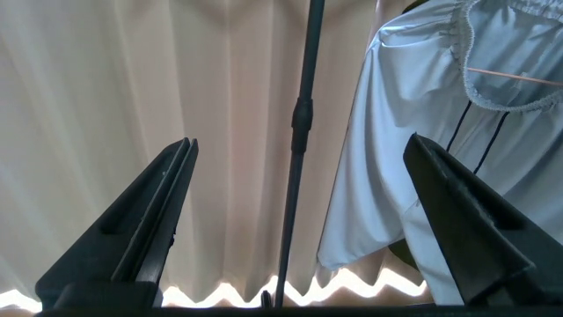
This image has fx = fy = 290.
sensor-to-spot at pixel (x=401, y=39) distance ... 44.7 cm
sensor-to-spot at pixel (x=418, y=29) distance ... 43.5 cm
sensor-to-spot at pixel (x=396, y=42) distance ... 45.1 cm
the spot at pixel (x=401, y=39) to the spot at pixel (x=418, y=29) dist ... 2.6 cm
